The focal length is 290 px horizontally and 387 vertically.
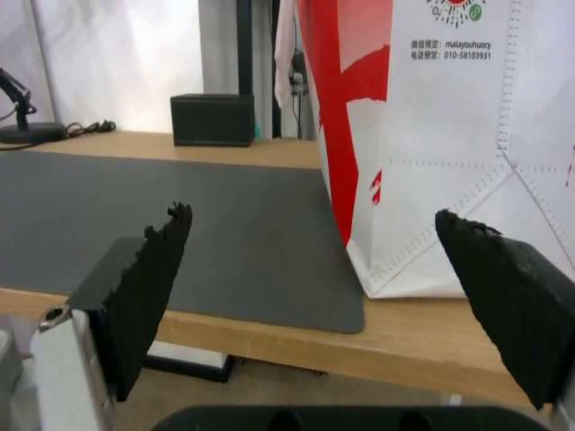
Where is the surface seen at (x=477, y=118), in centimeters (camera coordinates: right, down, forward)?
(14.0, -5.3, 21.7)

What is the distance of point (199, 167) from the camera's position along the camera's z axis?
58.3 cm

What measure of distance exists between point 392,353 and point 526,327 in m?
0.13

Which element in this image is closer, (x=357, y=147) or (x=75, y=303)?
(x=75, y=303)

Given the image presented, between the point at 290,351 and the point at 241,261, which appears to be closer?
the point at 290,351

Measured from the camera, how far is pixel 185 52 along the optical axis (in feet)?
2.83

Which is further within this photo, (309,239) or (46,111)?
(46,111)

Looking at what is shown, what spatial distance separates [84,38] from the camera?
90.4 centimetres

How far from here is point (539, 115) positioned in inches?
8.40

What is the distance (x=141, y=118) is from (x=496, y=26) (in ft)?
3.20

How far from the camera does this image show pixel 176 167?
1.915ft

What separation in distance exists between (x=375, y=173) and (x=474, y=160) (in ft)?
0.24

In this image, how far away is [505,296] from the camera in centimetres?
8.7

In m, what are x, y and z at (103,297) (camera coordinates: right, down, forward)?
(-0.048, 0.016, 0.076)

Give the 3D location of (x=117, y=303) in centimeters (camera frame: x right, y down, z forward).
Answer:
(-4.5, 1.8, 7.7)

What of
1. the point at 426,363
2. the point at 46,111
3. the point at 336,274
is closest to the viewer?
the point at 426,363

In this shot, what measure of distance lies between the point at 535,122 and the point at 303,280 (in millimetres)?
203

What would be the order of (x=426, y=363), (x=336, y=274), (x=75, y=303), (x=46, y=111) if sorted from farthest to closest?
(x=46, y=111) → (x=336, y=274) → (x=426, y=363) → (x=75, y=303)

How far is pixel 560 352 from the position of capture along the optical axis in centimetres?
7.2

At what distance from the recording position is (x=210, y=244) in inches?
13.08

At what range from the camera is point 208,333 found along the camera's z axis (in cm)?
23.2

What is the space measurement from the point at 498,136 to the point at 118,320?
0.26 meters

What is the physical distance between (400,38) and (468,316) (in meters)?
0.17
